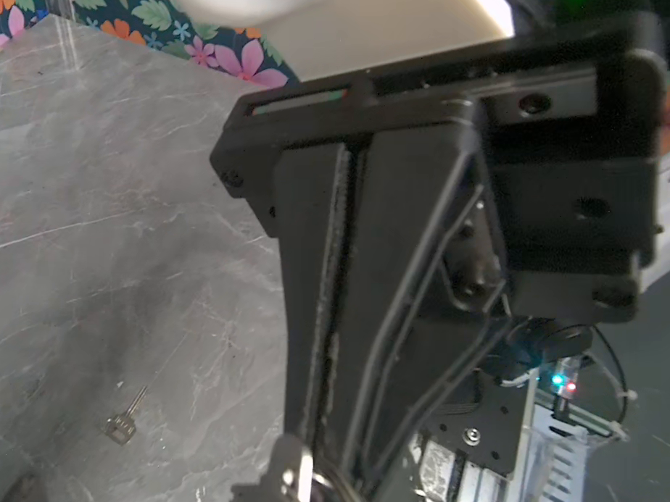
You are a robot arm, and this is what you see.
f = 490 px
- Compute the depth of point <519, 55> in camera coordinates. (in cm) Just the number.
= 12.0
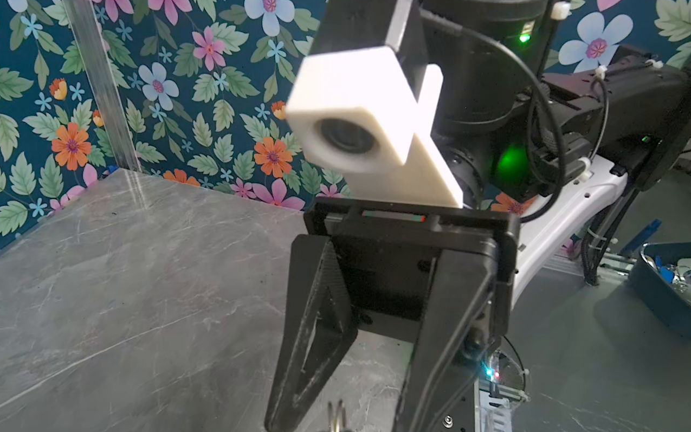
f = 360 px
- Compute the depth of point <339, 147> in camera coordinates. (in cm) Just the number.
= 12.8
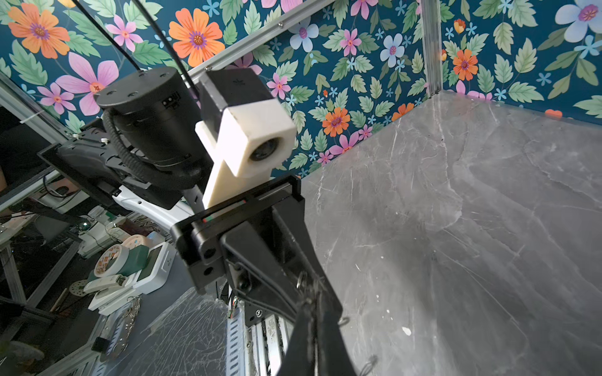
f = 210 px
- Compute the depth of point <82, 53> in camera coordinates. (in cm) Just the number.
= 46.7
